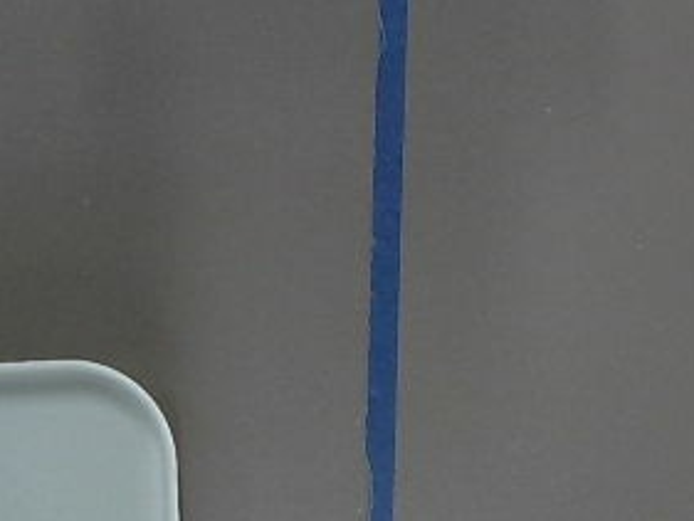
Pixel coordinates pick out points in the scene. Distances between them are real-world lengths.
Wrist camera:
The segment joining point x=369, y=191 and point x=482, y=438 has a length of 9 cm.
In camera coordinates, point x=369, y=191 has a depth of 39 cm.
The depth at point x=623, y=386 is 40 cm.
